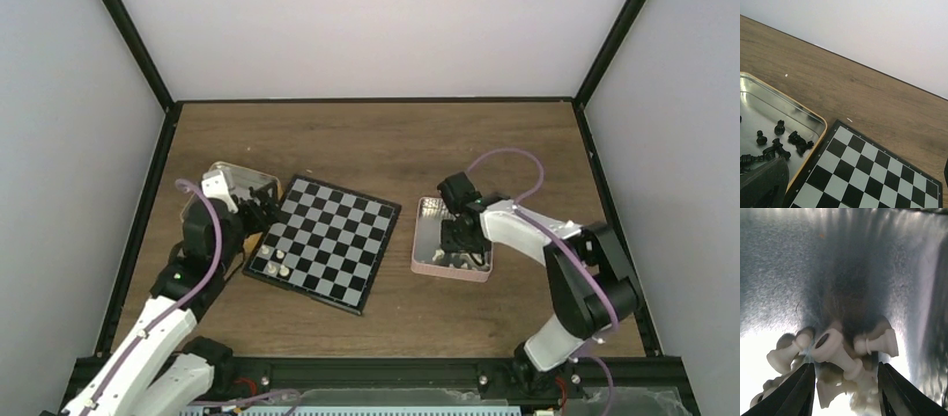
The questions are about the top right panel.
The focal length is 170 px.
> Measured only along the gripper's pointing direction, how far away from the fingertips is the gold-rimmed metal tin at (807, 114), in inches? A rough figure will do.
Approximately 8 inches.
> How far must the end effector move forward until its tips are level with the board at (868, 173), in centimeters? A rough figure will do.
Estimated 16 centimeters.
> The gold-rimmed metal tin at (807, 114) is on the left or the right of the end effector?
Left.
